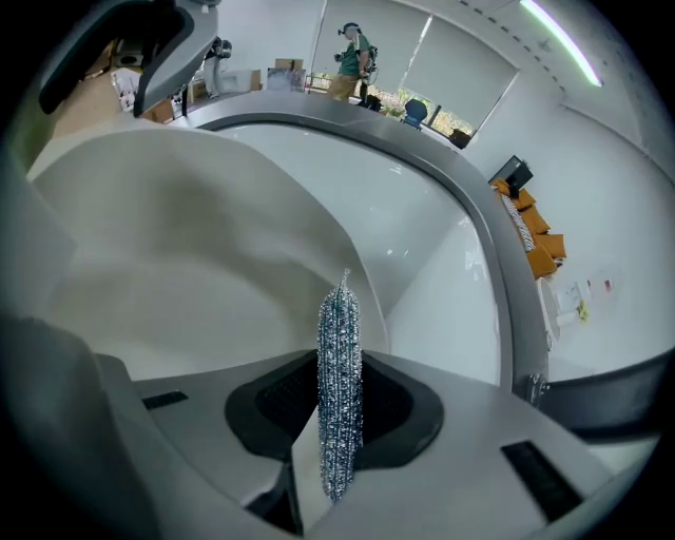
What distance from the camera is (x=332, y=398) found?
0.069 meters

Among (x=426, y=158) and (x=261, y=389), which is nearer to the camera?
(x=261, y=389)

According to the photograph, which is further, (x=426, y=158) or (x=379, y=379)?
(x=426, y=158)

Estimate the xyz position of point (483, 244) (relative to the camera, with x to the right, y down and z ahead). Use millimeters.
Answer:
(128, -23, 111)

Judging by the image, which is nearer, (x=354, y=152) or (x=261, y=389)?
(x=261, y=389)

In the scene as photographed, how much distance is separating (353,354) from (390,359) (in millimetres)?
24

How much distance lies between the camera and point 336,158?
155 mm

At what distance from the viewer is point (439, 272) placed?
0.476 feet

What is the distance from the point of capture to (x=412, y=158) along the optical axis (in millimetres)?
146

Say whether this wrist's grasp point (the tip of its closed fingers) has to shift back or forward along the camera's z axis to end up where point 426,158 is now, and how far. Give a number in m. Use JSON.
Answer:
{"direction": "forward", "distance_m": 0.044}

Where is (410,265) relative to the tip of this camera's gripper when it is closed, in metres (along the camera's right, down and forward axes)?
(0.088, -0.059, 0.065)

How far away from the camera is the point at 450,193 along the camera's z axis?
0.146 m

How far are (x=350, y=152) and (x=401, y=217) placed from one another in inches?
3.69

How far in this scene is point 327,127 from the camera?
140 millimetres

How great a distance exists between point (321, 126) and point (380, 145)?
0.069m

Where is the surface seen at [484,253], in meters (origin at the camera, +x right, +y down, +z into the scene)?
(0.124, -0.014, 0.108)

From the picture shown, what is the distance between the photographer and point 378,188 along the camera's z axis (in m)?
0.165

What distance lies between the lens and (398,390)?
0.058 metres

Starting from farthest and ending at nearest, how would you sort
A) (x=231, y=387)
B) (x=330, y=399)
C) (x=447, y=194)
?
(x=447, y=194) > (x=330, y=399) > (x=231, y=387)

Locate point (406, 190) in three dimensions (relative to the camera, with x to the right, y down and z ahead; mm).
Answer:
(77, -91, 162)

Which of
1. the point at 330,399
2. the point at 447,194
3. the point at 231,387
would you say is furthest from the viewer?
the point at 447,194

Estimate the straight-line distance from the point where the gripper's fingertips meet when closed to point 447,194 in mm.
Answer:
193

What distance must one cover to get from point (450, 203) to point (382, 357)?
17.1cm

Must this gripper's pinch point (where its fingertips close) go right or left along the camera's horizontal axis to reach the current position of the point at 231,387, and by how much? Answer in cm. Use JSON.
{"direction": "left", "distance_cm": 3.5}

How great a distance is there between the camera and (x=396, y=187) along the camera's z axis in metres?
0.163

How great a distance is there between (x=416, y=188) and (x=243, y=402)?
0.716 ft

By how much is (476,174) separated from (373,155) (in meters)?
0.207
